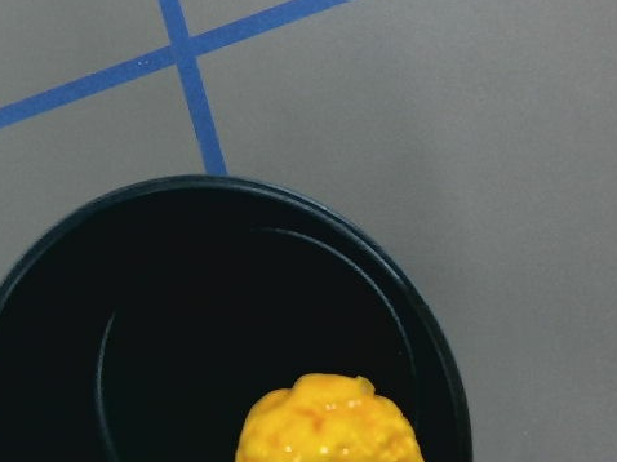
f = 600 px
Can you tell how far the spot at pixel (582, 35) is from the camera in centimeters? Digits only. 26.8
Camera-to-spot at pixel (243, 292) range in centimeters? Digits only. 26.5
Can you tell how far the spot at pixel (284, 21) is from the camera in centimeters? Digits only. 28.5
what is distance of the spot at pixel (391, 336) to the camera
In centimeters, please. Digits only. 25.9
Estimate the camera's range to the spot at pixel (616, 436). In centimeters, please. Digits only. 25.5
Distance, the spot at pixel (391, 336) to the spot at pixel (226, 232) in centimeters? Digits only. 8.5
Along the viewing direction, how far away is the spot at pixel (226, 232) in centimeters? Digits only. 26.4
What's the depth of the spot at pixel (403, 96) in this frame in centimeters? Digits only. 27.6
